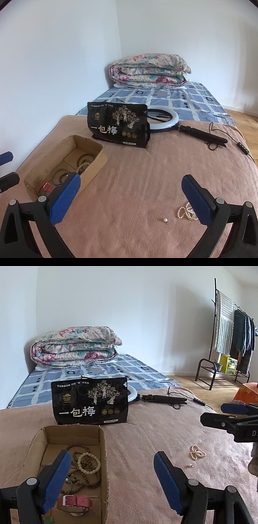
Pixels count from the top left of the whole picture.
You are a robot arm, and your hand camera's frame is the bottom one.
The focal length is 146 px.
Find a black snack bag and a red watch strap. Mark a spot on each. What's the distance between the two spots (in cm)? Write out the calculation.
Black snack bag: pixel (90, 404), depth ≈ 44.7 cm
Red watch strap: pixel (75, 502), depth ≈ 20.1 cm
Gap in the image plane ≈ 17.5 cm
Depth gap = 44.7 − 20.1 = 24.6 cm
Straight-line distance = √(gap in the image plane² + depth gap²) = √(17.5² + 24.6²) = 30.2 cm
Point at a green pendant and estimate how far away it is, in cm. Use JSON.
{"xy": [48, 521], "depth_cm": 20.3}
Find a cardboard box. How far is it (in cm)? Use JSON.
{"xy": [104, 455], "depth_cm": 30.7}
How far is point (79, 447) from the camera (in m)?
0.381
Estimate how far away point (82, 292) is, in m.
1.123
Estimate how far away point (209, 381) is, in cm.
185.6
